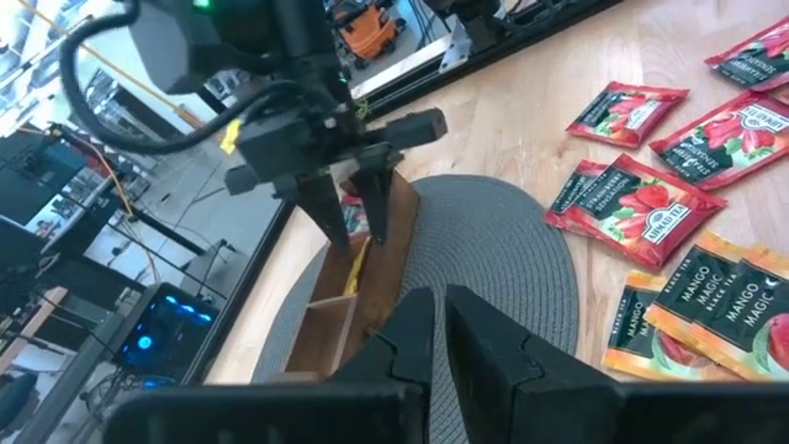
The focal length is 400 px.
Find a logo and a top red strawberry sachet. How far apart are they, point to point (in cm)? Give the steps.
Logo: pixel (663, 217), depth ≈ 26.3 cm
Top red strawberry sachet: pixel (732, 141), depth ≈ 26.6 cm
Difference across the image ≈ 7.1 cm
Depth difference = 26.6 − 26.3 = 0.3 cm
Straight-line distance = √(difference across the image² + depth difference²) = √(7.1² + 0.3²) = 7.1 cm
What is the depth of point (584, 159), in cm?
34.9
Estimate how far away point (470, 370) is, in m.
0.082
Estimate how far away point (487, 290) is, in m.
0.336
